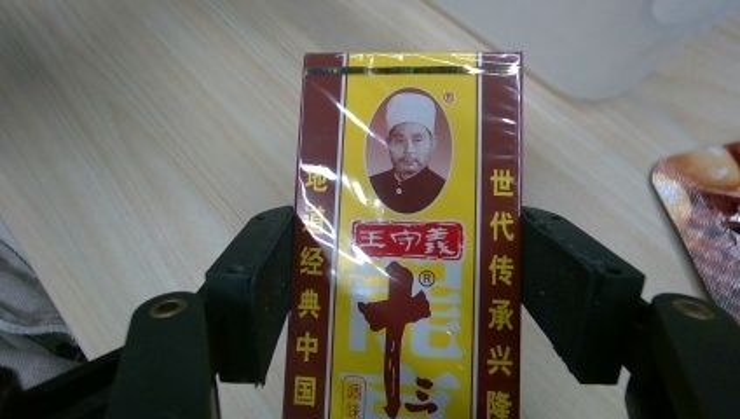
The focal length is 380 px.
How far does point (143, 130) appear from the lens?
0.581 ft

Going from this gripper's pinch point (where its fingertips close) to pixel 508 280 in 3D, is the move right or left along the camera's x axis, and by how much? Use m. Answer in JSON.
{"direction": "right", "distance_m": 0.021}

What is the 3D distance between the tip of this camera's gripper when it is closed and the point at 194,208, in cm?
9.8

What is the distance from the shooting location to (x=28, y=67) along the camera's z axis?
0.20m

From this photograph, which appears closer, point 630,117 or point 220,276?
point 220,276

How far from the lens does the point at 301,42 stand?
185mm

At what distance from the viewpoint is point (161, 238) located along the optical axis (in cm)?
16.0

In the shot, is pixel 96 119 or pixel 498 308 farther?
pixel 96 119

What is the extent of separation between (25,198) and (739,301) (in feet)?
0.95

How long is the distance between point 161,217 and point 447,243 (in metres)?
0.13

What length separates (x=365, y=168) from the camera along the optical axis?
8.6 centimetres

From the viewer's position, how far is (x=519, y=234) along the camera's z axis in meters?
0.08

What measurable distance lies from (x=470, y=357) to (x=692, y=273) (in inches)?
4.50

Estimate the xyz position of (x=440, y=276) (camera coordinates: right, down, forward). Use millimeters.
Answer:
(15, 15, 82)

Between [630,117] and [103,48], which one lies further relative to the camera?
[103,48]

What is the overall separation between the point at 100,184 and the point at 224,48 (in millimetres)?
87

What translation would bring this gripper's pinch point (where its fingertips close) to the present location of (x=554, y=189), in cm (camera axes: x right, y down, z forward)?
(6.6, -1.4, 4.0)

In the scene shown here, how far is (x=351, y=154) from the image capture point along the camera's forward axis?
0.09 meters

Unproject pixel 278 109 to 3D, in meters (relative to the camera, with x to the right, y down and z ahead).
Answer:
(-0.042, -0.046, 0.175)

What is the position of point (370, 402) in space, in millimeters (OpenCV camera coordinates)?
(0, 41, 80)

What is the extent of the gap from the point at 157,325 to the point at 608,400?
14.1 cm

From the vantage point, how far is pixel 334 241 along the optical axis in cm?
8.6

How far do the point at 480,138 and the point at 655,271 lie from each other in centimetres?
10.6

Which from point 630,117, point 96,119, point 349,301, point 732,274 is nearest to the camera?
point 349,301

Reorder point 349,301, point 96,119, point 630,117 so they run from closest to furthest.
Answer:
point 349,301 < point 630,117 < point 96,119

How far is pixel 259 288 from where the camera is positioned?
0.221 feet

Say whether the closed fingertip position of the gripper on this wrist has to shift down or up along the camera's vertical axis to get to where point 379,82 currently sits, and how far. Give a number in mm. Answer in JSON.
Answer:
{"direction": "up", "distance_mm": 36}
